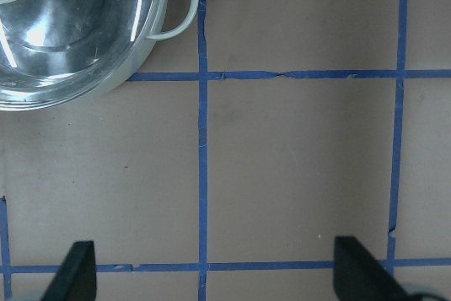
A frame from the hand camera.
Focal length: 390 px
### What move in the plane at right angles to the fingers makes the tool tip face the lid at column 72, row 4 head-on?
left 5 inches; up 5 inches

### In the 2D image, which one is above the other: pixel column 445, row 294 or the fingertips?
the fingertips

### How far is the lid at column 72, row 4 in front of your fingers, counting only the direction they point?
10 inches

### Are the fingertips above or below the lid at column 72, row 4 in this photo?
below

